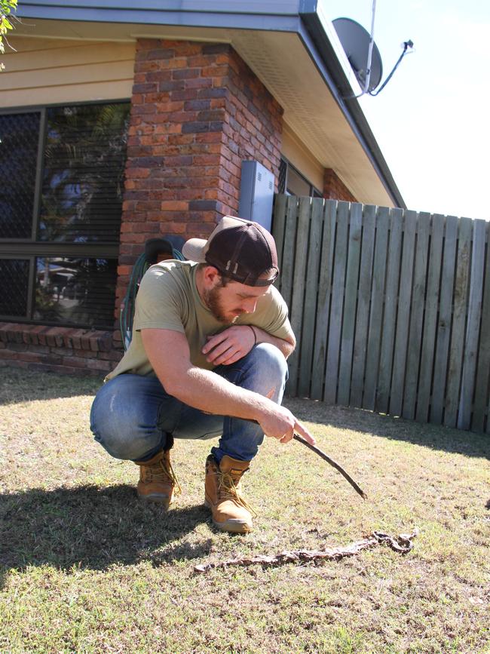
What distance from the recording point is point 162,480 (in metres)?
2.38

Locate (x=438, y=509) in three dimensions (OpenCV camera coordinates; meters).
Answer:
(0.89, 0.84, 2.62)

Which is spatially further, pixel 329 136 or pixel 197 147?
pixel 329 136

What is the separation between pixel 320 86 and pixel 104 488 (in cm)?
445

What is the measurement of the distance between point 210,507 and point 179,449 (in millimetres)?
909

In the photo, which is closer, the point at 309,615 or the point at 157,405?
the point at 309,615

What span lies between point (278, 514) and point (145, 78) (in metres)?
4.27

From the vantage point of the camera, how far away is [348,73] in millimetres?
5438

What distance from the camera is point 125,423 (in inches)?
85.3

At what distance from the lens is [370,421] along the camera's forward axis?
184 inches

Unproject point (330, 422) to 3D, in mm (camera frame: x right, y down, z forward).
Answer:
(657, 730, 4395)

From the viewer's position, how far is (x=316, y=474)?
9.61 feet

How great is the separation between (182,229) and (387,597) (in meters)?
3.73

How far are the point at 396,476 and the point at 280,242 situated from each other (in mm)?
2951

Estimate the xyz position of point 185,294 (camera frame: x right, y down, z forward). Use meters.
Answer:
(-0.23, -0.12, 2.20)

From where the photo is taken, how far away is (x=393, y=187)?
957cm

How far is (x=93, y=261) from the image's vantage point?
5.57 m

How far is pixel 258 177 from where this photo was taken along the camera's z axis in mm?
5254

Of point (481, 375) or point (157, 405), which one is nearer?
point (157, 405)

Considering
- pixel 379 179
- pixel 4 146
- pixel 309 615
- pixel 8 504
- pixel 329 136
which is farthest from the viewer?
pixel 379 179

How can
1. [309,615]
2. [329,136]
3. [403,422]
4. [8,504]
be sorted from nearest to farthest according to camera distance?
[309,615] < [8,504] < [403,422] < [329,136]

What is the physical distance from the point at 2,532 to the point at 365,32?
6850 millimetres

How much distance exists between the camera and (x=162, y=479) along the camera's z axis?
2.38m
